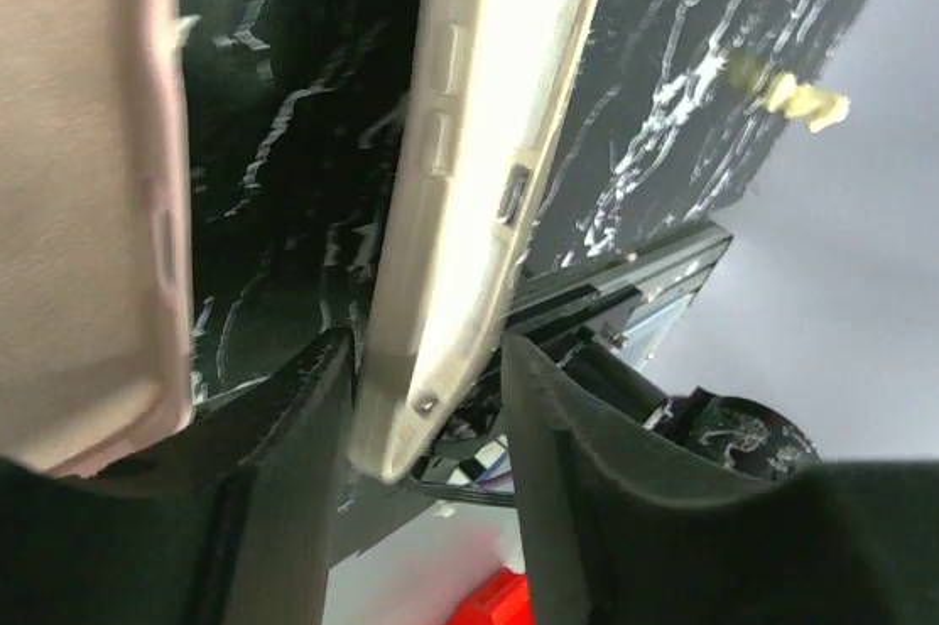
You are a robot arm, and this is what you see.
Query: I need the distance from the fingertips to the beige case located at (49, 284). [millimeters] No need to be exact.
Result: 76 millimetres
